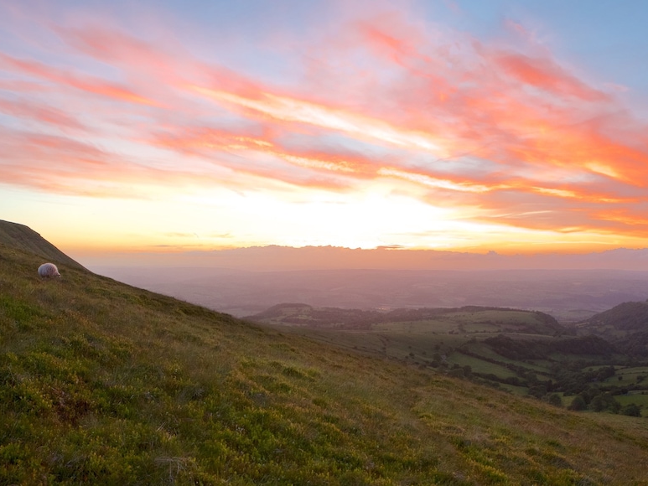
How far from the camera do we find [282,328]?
233ft

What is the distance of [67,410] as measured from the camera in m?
9.68

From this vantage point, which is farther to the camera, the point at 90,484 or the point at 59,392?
the point at 59,392

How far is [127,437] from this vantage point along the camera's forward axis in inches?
364

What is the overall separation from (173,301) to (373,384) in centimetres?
2581

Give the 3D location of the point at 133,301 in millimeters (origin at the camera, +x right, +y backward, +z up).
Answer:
(-16226, -33173, -5033)

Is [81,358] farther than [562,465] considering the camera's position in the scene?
No

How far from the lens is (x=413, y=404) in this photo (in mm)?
23125

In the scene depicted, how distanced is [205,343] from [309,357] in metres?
12.3

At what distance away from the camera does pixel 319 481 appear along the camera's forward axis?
31.8 feet

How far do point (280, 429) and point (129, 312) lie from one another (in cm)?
1679

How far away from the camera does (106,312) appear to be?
69.2 ft

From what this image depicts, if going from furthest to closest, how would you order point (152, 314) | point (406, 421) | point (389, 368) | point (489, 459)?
point (389, 368)
point (152, 314)
point (406, 421)
point (489, 459)

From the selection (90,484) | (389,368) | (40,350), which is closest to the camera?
(90,484)

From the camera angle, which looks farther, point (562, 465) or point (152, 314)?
point (152, 314)

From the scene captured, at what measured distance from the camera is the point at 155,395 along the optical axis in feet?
38.9

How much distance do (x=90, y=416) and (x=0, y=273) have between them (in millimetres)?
17266

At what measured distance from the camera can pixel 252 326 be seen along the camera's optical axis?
44.2 metres

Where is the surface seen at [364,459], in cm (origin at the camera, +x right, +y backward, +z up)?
(127, -1152, -671)

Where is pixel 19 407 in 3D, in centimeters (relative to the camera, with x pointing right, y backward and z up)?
(-694, -901, -379)

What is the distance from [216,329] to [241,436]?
23616 millimetres

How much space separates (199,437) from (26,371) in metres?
4.86

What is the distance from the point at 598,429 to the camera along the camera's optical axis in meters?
30.2
